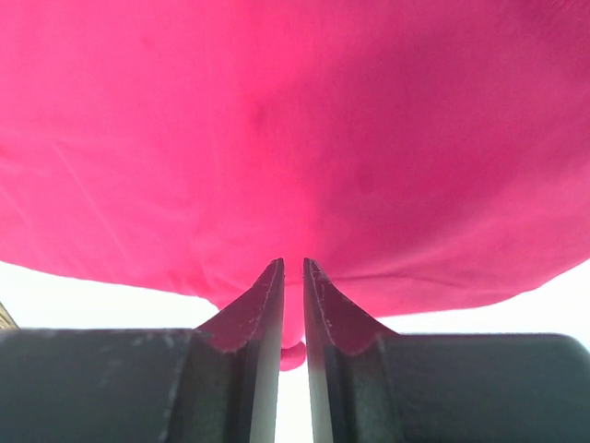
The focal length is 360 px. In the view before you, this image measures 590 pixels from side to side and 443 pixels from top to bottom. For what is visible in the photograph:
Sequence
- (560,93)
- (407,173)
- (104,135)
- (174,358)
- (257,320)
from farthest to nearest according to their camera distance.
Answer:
(104,135), (407,173), (560,93), (257,320), (174,358)

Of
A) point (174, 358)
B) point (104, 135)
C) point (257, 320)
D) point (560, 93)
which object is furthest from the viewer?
point (104, 135)

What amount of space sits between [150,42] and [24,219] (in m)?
0.222

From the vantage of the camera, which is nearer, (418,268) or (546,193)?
(546,193)

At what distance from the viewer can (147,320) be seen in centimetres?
31.0

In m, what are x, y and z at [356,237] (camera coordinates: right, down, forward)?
(0.031, 0.010, 0.171)

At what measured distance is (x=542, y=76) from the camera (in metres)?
0.116

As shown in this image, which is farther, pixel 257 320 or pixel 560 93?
pixel 560 93

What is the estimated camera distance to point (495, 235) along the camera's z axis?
0.142 metres

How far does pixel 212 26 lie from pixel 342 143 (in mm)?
80

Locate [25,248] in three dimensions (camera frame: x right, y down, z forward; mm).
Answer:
(-248, 31, 336)

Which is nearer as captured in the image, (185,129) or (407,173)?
(407,173)

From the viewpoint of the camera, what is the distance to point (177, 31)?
175 mm

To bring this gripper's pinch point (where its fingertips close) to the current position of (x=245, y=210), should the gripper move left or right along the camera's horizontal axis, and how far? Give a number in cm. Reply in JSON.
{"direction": "left", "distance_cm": 2.2}

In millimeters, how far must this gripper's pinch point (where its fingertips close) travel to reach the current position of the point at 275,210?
40

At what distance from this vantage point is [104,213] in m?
0.265

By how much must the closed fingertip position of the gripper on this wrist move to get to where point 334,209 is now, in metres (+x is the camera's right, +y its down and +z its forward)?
(0.022, -0.021, 0.023)

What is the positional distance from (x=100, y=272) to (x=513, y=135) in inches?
12.26

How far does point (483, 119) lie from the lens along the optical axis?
0.430 ft

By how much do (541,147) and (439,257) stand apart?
58 mm

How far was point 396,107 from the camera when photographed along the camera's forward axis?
14.7 cm

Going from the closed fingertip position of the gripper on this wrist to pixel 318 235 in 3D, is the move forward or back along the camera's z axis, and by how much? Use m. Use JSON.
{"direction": "forward", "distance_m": 0.031}

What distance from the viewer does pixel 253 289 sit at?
4.28 inches

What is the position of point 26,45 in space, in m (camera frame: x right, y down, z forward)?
(-0.162, -0.104, 0.223)

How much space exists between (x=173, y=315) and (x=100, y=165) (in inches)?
5.04

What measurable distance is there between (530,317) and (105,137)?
0.256 m

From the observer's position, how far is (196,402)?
0.038 meters
